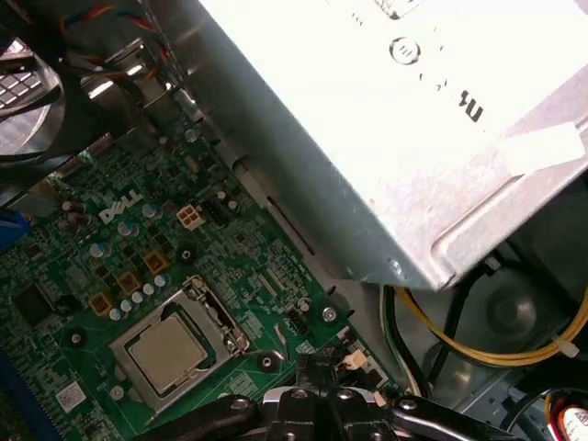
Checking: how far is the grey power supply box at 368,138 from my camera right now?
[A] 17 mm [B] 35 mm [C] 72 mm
[C] 72 mm
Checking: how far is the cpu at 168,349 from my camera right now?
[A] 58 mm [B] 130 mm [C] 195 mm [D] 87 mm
[C] 195 mm
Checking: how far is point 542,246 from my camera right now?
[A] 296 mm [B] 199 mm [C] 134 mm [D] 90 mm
[B] 199 mm
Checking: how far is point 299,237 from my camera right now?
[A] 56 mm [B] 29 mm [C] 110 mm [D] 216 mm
[D] 216 mm
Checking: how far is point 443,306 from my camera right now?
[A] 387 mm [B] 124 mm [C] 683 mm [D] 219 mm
[D] 219 mm
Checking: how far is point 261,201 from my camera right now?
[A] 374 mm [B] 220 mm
[B] 220 mm
